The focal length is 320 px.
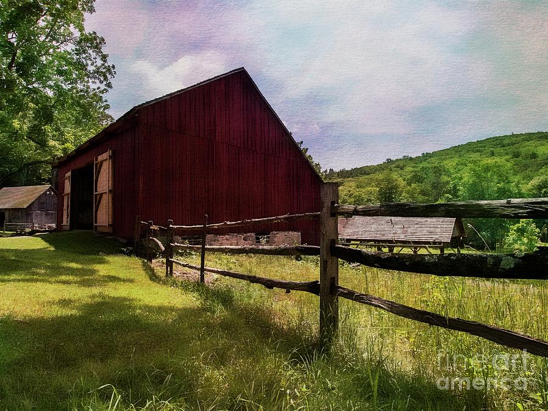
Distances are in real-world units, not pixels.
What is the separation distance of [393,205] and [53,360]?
9.59 feet

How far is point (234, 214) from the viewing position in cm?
1263

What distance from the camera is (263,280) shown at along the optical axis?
3.88 m

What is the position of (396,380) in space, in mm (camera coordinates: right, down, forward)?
(863, 1230, 2255)

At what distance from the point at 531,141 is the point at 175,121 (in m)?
67.7

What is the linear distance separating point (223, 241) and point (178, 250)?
215cm

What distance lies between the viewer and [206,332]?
3.22 meters

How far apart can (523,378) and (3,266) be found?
859 cm

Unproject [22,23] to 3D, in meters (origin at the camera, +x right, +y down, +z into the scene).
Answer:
(-8.08, -5.84, 10.29)

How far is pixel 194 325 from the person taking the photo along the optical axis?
343 centimetres

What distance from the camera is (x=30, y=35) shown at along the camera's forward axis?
1097 cm

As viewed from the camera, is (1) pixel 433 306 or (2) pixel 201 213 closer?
(1) pixel 433 306

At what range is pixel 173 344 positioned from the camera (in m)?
2.87

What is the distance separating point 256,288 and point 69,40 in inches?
577

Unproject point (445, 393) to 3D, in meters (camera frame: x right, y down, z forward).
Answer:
(1.12, 1.22, 2.08)

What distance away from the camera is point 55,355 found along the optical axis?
2633mm

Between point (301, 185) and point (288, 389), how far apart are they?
13.7 meters

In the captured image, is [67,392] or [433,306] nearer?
[67,392]

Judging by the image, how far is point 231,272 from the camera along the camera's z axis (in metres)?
4.71

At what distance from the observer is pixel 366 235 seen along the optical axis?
21.0 metres

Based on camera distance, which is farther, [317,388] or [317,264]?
[317,264]

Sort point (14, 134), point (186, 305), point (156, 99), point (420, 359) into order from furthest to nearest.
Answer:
point (14, 134), point (156, 99), point (186, 305), point (420, 359)

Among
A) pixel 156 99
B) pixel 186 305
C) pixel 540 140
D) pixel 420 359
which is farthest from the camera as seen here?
pixel 540 140
